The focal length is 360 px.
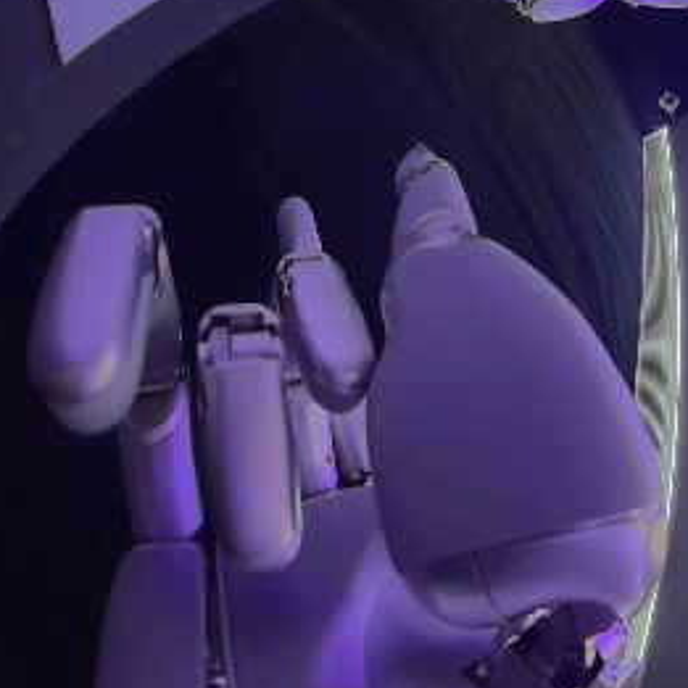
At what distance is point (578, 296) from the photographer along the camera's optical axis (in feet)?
3.37

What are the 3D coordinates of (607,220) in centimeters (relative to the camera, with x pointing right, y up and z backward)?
(122.5, 43.4, -131.0)

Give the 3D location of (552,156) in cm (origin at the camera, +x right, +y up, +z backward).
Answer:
(75.8, 53.8, -106.9)

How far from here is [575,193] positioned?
1.14 meters

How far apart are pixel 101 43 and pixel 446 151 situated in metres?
0.73

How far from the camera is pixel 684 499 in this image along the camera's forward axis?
3.000 feet

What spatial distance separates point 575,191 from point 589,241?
172 millimetres

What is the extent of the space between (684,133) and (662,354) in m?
1.92

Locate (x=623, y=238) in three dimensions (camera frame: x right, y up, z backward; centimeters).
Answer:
(141.8, 39.2, -140.7)

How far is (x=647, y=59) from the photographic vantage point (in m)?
1.75

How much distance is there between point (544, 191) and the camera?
1.00 metres

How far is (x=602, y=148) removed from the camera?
1439 mm

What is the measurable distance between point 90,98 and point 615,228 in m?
1.93

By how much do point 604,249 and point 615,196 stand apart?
452 mm

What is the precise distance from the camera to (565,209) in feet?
3.51

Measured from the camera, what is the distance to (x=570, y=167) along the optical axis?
3.785 feet

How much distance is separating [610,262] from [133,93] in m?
1.70

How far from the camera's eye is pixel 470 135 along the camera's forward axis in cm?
81.1
